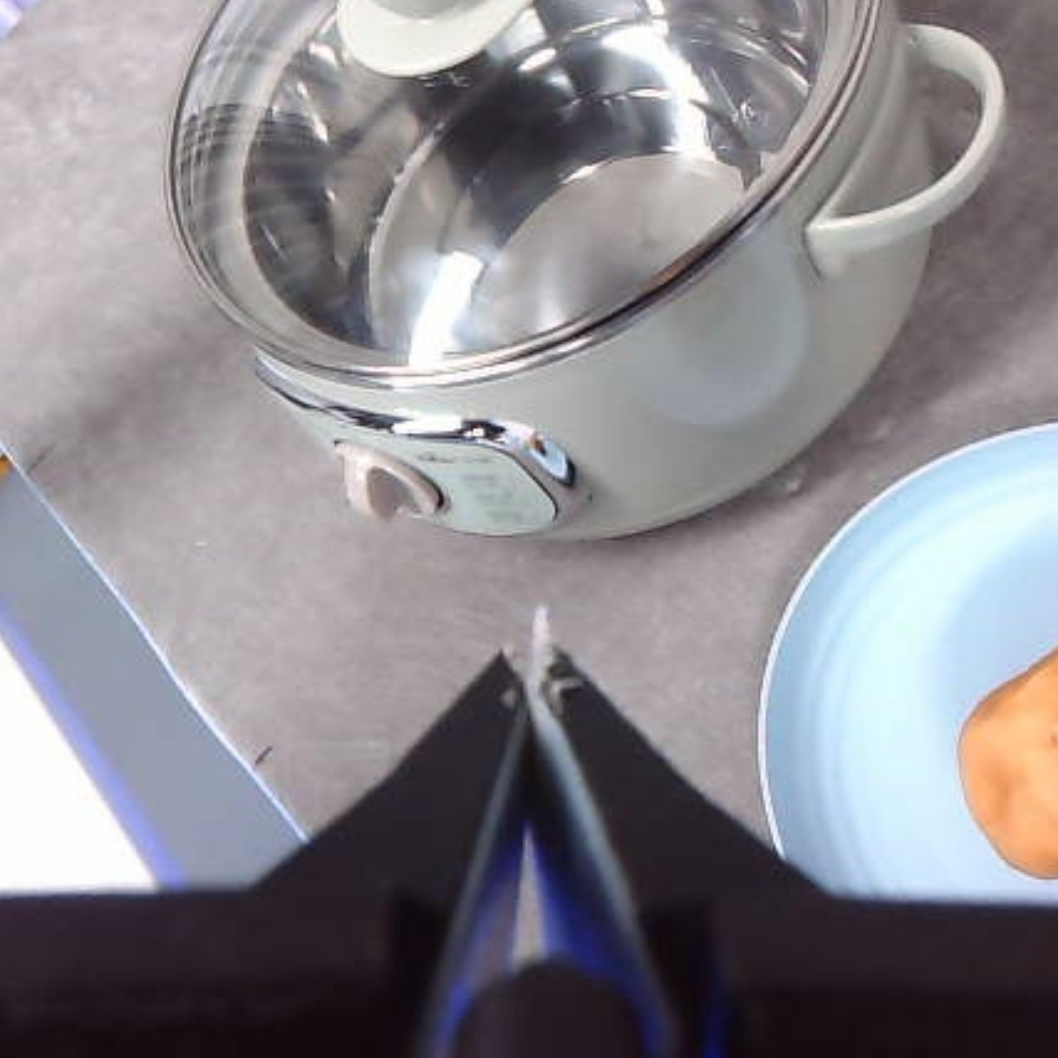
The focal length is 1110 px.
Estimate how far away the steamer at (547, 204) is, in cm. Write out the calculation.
True span ≈ 24.9 cm
Edge pixels: (167, 204), (960, 204)
Span in pixels = 960 − 167 = 793 px
Distance = focal length × true span / span in pixels = 1110 × 24.9 / 793 = 34.9 cm
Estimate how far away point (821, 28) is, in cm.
33.3
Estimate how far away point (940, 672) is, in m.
0.349
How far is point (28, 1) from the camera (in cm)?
125.0
